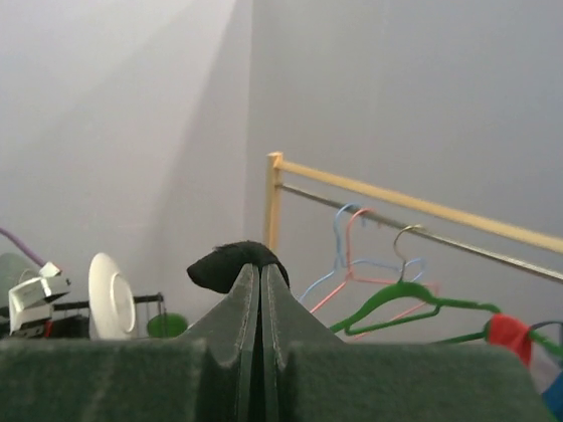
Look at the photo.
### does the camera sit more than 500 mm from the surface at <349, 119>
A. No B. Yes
B

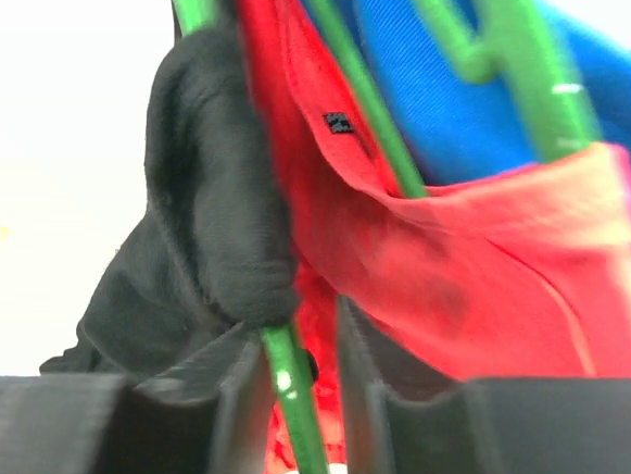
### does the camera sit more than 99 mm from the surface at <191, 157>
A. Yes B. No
A

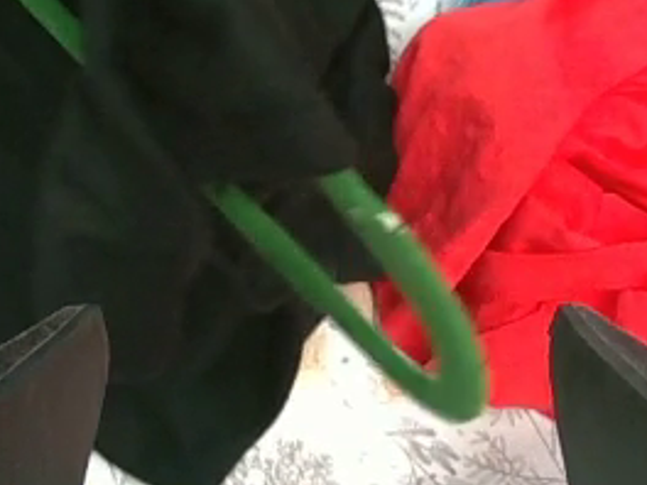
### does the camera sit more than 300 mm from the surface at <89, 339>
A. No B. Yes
A

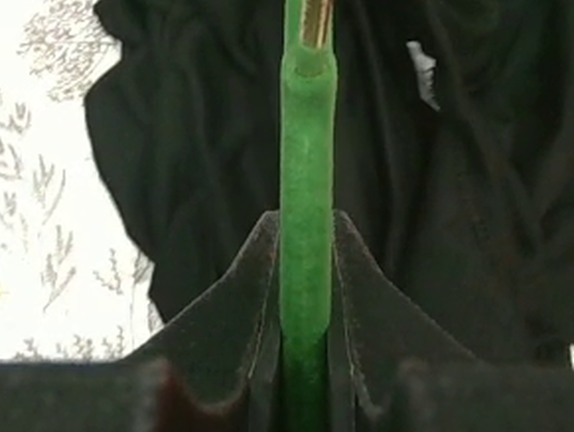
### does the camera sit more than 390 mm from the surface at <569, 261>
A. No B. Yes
A

